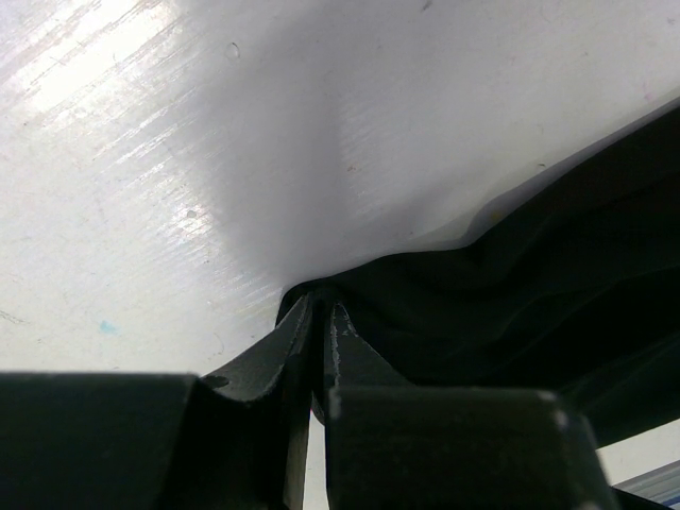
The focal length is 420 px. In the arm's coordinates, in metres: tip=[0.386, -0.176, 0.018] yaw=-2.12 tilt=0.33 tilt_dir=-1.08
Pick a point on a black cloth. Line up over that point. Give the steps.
Black cloth: at (560, 302)
Going straight down, the gripper lands at: (319, 294)
Gap right in the image ≈ 0.096 m
Gap up in the image ≈ -0.009 m
Image right, in the arm's axes = (cos(yaw), sin(yaw)) = (cos(-2.12), sin(-2.12)) = (-0.522, -0.853)
Image up, in the arm's axes = (-sin(yaw), cos(yaw)) = (0.853, -0.522)
Move = gap right × image right + gap up × image up = 0.096 × (-0.522, -0.853) + (-0.009) × (0.853, -0.522) = (-0.058, -0.077) m
New position = tip + move = (0.386, -0.176) + (-0.058, -0.077) = (0.328, -0.253) m
Length of the move = √((-0.058)² + (-0.077)²) = 0.096 m
Lined up before moving (within 0.02 m)? 0.096 ≥ 0.02, so no
